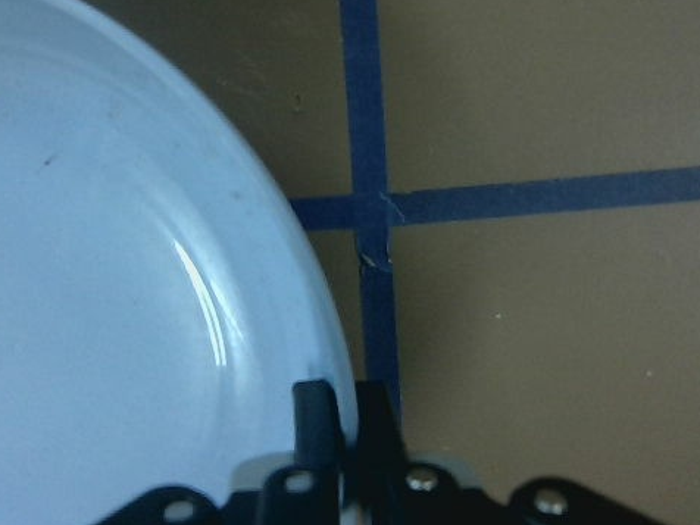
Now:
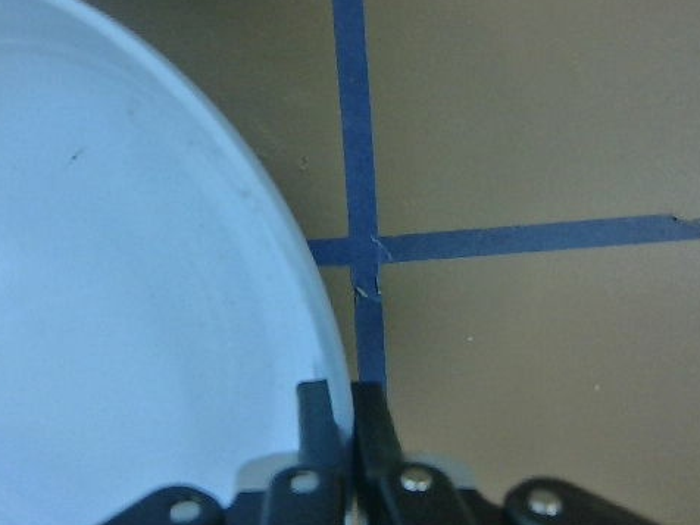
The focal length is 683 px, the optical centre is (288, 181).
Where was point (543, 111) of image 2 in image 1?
[590, 37]
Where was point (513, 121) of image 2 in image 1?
[554, 50]
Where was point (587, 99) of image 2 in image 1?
[644, 22]
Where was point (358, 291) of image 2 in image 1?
[364, 260]
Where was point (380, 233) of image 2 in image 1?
[390, 188]
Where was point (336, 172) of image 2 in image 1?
[337, 115]
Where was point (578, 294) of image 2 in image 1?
[629, 262]
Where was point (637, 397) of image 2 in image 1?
[696, 385]
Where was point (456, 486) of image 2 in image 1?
on the gripper
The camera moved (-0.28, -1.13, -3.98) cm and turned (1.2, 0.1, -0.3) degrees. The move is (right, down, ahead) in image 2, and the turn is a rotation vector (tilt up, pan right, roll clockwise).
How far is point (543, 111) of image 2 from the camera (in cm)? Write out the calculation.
Same point in image 1: (590, 37)
Lens distortion: small
With the camera's turn undone = (590, 37) rotated by (-1.2, -0.1, 0.3) degrees = (588, 54)
Parallax in y = 54 - 111 = -57 px
Pixels from centre = 54 - 181 = -127 px
Depth = (focal length · move down - pixels from centre · move ahead) / parallax = (683 · (-1.13) - (-127) · (-3.98)) / (-57) = (-771.79 - 505.46) / (-57) = -1277.25 / (-57) = 22.4 cm
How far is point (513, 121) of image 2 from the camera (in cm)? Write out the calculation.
Same point in image 1: (554, 50)
Lens distortion: small
With the camera's turn undone = (554, 50) rotated by (-1.2, -0.1, 0.3) degrees = (552, 66)
Parallax in y = 66 - 121 = -55 px
Pixels from centre = 66 - 181 = -115 px
Depth = (focal length · move down - pixels from centre · move ahead) / parallax = (683 · (-1.13) - (-115) · (-3.98)) / (-55) = (-771.79 - 457.7) / (-55) = -1229.49 / (-55) = 22.4 cm
